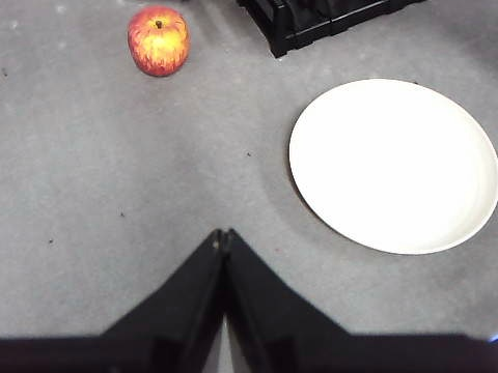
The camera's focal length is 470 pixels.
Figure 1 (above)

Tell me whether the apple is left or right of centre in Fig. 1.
left
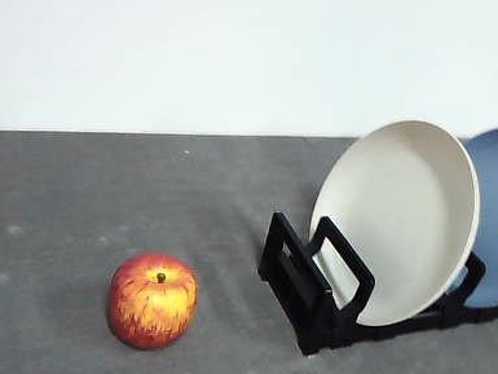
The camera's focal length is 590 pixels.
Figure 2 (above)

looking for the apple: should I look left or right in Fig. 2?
left
